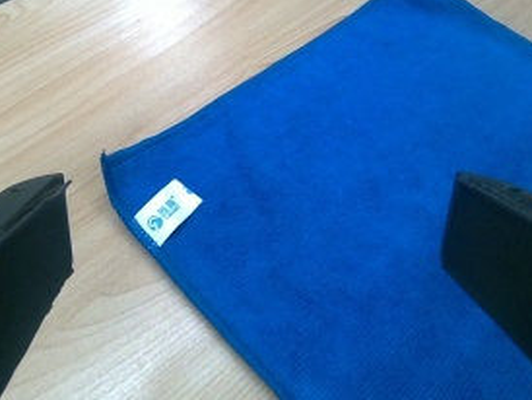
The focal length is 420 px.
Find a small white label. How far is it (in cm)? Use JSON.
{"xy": [173, 202], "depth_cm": 22.8}
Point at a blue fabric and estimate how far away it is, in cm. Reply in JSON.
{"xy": [420, 96], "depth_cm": 27.4}
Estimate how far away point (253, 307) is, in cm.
20.0
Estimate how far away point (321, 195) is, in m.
0.233
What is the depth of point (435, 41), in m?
0.303
